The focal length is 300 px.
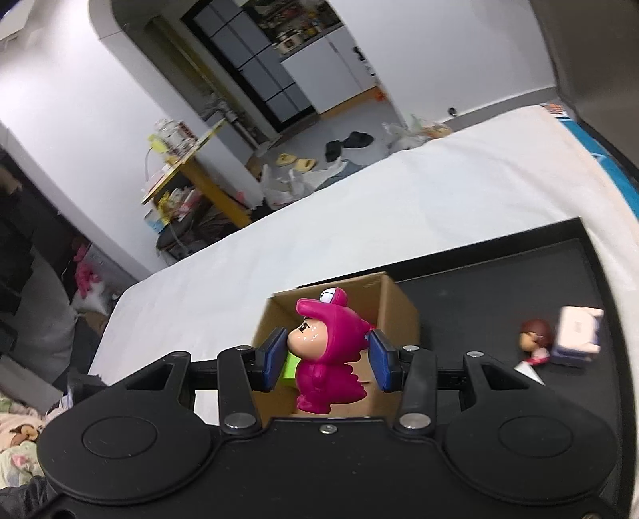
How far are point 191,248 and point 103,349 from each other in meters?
0.793

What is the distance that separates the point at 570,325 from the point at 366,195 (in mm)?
461

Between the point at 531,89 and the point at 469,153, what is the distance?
125.2 centimetres

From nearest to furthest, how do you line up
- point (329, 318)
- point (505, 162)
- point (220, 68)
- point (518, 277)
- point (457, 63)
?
point (329, 318)
point (518, 277)
point (505, 162)
point (457, 63)
point (220, 68)

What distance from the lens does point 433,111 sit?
134.7cm

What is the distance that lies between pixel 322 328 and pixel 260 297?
470 mm

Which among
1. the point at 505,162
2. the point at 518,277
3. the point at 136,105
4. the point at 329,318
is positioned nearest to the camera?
the point at 329,318

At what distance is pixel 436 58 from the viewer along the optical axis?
3.684ft

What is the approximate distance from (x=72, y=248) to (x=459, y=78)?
333.5cm

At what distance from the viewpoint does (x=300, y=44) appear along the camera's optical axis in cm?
209.9

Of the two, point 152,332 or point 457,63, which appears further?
point 457,63

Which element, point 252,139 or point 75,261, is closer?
point 75,261

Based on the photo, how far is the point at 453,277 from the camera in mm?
352

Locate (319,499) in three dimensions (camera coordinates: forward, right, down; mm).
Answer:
(37, -1, 38)

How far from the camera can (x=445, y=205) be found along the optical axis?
44.5 centimetres

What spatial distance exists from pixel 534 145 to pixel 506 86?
1183mm

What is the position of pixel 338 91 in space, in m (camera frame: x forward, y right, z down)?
(2.383, 0.096, -1.575)

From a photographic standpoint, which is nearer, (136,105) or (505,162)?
(505,162)

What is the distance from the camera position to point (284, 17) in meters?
2.144

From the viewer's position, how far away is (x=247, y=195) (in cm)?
197.1

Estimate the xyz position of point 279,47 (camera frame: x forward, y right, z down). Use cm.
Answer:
(213.5, -43.9, -195.3)

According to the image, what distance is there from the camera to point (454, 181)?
0.463 meters

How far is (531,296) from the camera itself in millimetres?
273
